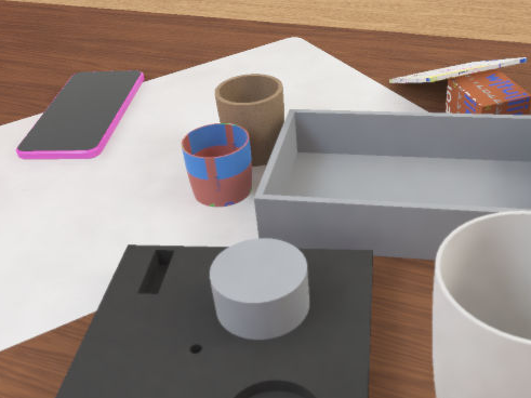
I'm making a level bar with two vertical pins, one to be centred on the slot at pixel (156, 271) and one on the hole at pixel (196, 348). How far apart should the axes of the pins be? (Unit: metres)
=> 0.072m
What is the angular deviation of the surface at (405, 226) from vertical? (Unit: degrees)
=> 0°
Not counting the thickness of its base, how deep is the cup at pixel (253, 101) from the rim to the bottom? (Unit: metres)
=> 0.052m
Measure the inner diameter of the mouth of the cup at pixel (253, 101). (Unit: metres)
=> 0.046m
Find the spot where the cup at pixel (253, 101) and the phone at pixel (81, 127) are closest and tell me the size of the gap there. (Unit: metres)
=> 0.110m
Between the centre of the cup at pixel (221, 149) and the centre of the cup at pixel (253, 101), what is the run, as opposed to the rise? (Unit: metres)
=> 0.056m
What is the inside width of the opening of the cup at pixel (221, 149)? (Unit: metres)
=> 0.047m
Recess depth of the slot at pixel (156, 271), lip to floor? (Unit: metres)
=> 0.013m
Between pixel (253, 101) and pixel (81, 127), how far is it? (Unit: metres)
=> 0.162m
